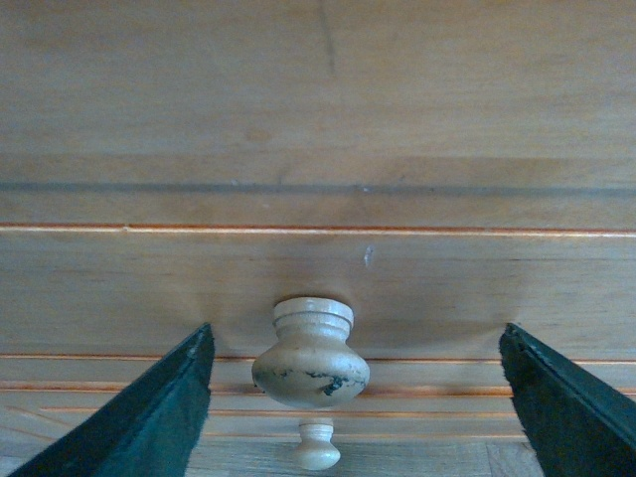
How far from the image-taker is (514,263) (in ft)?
0.238

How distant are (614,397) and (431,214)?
4.9 cm

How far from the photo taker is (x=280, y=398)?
0.080 metres

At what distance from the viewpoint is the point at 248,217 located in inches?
2.49

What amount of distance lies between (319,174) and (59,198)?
0.132ft

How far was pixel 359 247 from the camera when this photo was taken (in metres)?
0.069

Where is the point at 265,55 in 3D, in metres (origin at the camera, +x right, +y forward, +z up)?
(-0.006, 0.042, 0.020)

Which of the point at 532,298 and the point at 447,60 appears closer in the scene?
the point at 447,60

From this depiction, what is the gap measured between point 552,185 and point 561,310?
0.046 m

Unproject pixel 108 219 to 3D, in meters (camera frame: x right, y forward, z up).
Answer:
(-0.034, 0.064, 0.004)

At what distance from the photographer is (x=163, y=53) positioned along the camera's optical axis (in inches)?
1.67

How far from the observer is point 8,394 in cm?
16.5

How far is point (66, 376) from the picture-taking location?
142mm

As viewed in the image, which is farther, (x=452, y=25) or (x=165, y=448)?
(x=165, y=448)

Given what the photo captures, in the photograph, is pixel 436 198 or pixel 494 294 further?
pixel 494 294

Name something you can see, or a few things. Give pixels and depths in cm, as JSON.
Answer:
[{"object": "knob", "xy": [310, 365], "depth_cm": 7.3}]

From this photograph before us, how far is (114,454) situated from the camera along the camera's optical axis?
0.060m
